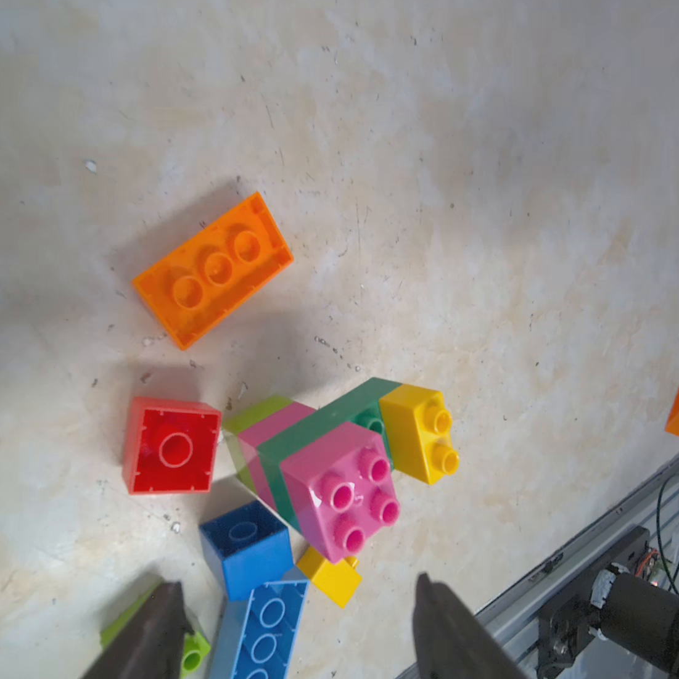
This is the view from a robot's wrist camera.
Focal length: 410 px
> Sweeping your eyes across the image from left to right, which do you reach first, the yellow brick near (417,419) or the orange brick near (216,270)?
the orange brick
> Sweeping a vertical line from the image's left edge toward its right, would it reach the pink square brick near (339,473) before the orange brick near (216,270)?
no
> Discarding the one that sits lower in the picture, which of the orange brick near (216,270) or the pink square brick near (339,473) is kept?
the orange brick
